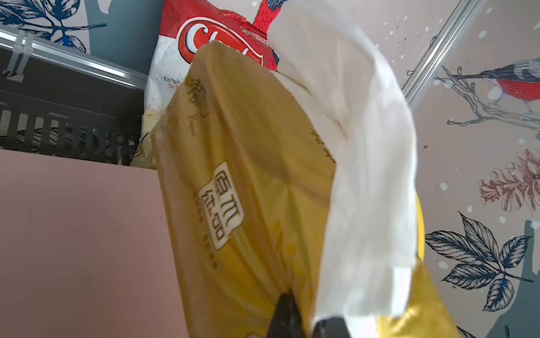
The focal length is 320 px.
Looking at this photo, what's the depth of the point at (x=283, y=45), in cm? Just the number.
11.8

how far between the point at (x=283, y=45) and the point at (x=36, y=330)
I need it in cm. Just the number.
17.7

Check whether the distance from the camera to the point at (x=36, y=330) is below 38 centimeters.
yep

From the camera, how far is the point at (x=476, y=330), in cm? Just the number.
64.8

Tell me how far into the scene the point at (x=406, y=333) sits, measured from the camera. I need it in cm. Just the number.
9.5

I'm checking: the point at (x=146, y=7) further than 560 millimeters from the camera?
nope

